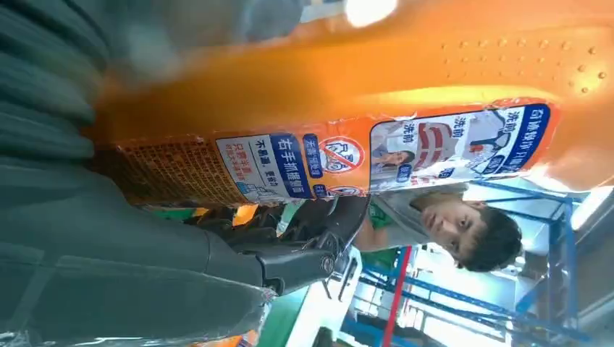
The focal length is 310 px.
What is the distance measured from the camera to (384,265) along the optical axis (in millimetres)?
2651

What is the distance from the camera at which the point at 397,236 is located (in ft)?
3.470
